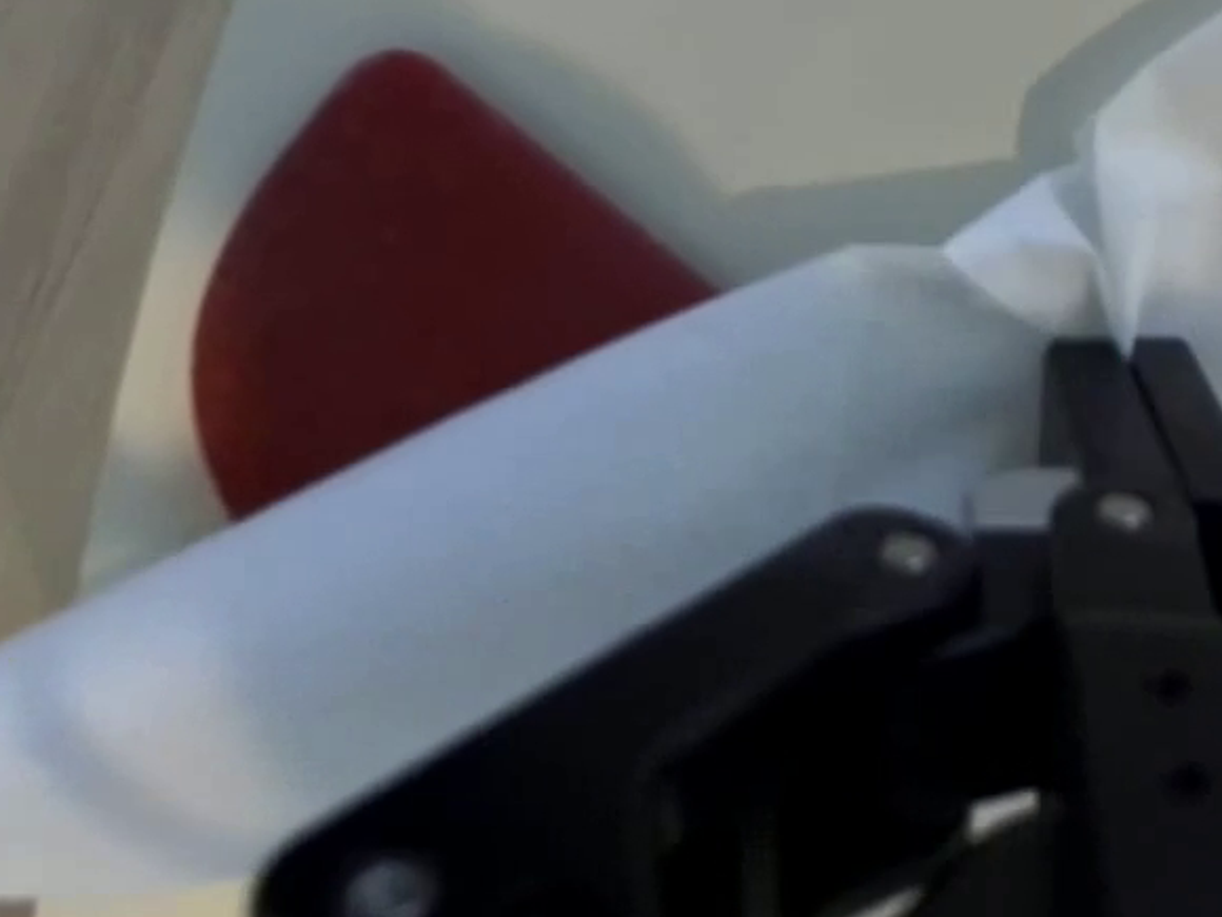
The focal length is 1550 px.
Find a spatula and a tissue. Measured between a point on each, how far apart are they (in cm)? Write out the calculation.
Spatula: pixel (420, 283), depth ≈ 17.0 cm
Tissue: pixel (690, 479), depth ≈ 16.6 cm
Difference in the image plane ≈ 3.7 cm
Depth difference = 17.0 − 16.6 = 0.4 cm
Distance = √(difference in the image plane² + depth difference²) = √(3.7² + 0.4²) = 3.7 cm
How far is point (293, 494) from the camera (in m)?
0.17
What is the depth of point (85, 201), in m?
1.00
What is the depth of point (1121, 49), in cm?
17.4
